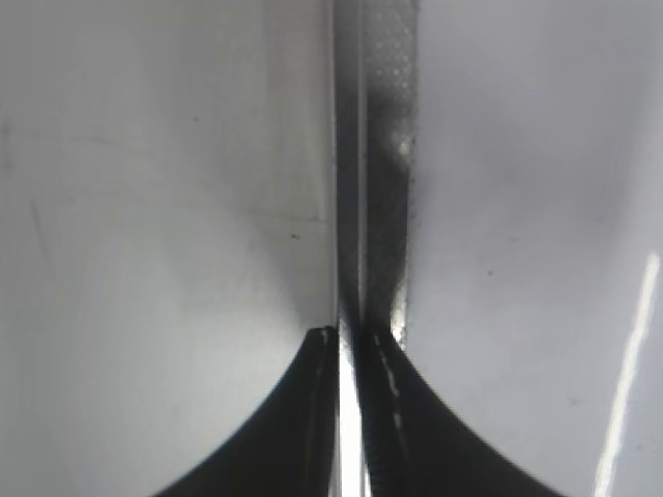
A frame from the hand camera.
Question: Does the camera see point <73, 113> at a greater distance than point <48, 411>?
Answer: No

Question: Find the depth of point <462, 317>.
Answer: ~120 millimeters

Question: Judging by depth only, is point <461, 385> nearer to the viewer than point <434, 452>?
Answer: No

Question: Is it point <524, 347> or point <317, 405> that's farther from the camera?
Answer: Point <524, 347>

